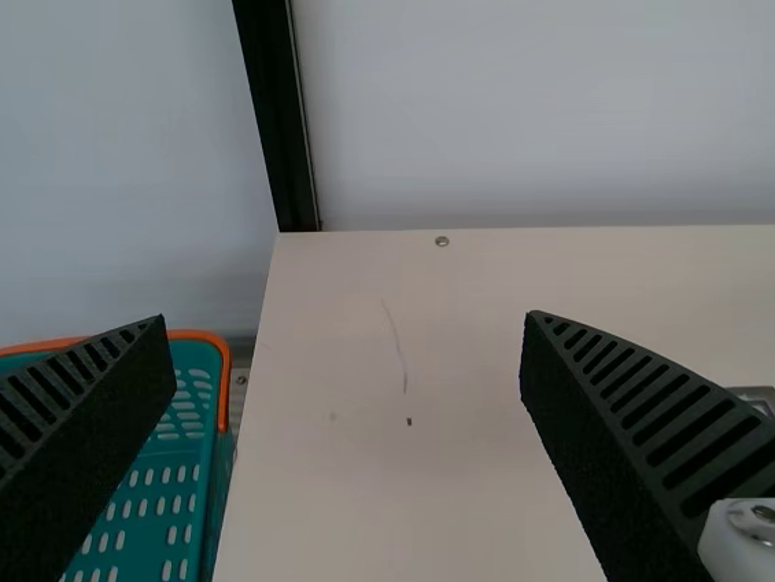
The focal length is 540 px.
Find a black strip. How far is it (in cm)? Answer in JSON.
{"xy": [266, 33], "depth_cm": 41.4}
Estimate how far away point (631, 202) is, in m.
0.589
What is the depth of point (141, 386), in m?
0.114
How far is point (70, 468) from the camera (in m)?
0.089
